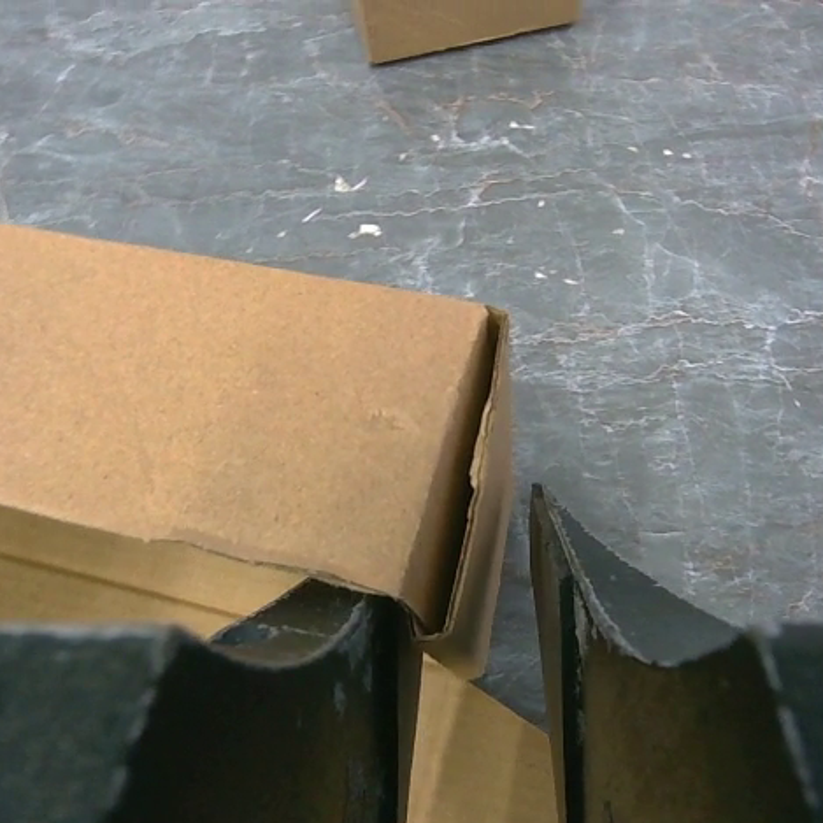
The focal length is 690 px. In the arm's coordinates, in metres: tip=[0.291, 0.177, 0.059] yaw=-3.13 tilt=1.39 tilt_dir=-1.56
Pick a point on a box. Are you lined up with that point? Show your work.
Box: pixel (395, 27)
Where the gripper would land if lowered straight down: (477, 506)
Gap right in the picture ≈ -0.033 m
Gap up in the picture ≈ 0.213 m
Picture right, in the arm's axes = (cos(yaw), sin(yaw)) = (cos(-3.13), sin(-3.13)) = (-1.000, -0.012)
Picture up, in the arm's axes = (-sin(yaw), cos(yaw)) = (0.012, -1.000)
Move = gap right * picture right + gap up * picture up = -0.033 * (-1.000, -0.012) + 0.213 * (0.012, -1.000) = (0.036, -0.213) m
Target = tip + move = (0.291, 0.177) + (0.036, -0.213) = (0.327, -0.036) m
Length of the move = sqrt(0.036^2 + (-0.213)^2) = 0.216 m
Lined up (within 0.02 m)? 0.216 >= 0.02, so no
